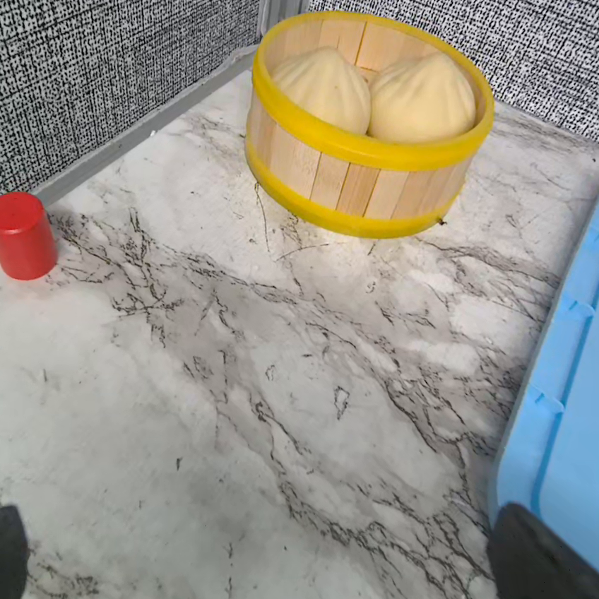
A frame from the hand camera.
[request] If a report wrongly lists one of the yellow steamer basket at column 360, row 185 or the red cup as the smaller, which one does it list?
A. the yellow steamer basket B. the red cup
[reply] A. the yellow steamer basket
[request] If you stood behind the camera looking the way it points, which hand would be on the side of the red cup: left or right?
A. right B. left
[reply] B. left
[request] Someone mistakenly called the bigger of these two the smaller one. Which did they call smaller, the yellow steamer basket at column 360, row 185 or the red cup?
A. the yellow steamer basket B. the red cup
[reply] A. the yellow steamer basket
